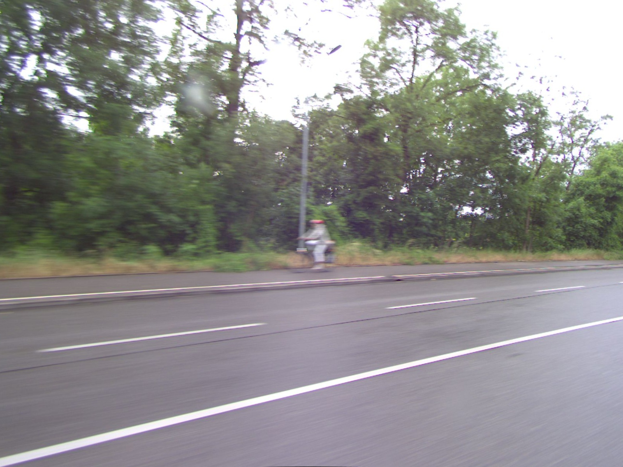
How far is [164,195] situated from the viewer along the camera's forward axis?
1396cm

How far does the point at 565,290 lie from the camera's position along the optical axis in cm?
1115

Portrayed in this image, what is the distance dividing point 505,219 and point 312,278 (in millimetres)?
20106

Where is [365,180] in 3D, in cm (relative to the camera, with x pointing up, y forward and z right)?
(261, 1959, 273)

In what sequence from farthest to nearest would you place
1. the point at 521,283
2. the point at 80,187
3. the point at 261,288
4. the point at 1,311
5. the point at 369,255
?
1. the point at 369,255
2. the point at 80,187
3. the point at 521,283
4. the point at 261,288
5. the point at 1,311

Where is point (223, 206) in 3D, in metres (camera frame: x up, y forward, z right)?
(1.07, 15.46, -3.55)

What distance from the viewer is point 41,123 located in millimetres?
13457

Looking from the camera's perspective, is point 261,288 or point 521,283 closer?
point 261,288

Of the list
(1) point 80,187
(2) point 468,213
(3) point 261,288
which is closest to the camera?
(3) point 261,288

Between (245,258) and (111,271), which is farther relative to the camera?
(245,258)

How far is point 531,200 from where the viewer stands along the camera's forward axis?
26215mm

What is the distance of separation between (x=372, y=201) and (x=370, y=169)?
5.09ft

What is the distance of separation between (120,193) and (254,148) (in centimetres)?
489

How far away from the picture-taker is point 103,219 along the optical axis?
1248cm

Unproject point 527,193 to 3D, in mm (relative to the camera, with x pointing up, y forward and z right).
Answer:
(2666, 26454, 14948)

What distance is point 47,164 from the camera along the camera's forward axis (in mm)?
13032

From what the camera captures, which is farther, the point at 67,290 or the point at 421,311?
the point at 67,290

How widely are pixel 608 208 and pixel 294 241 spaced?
28025mm

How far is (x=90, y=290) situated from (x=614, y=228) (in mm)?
42426

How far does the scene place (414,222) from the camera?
24.5 meters

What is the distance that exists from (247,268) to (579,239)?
28615 mm

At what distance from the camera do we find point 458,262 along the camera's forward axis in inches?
712

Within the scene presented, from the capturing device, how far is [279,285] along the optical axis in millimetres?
10473
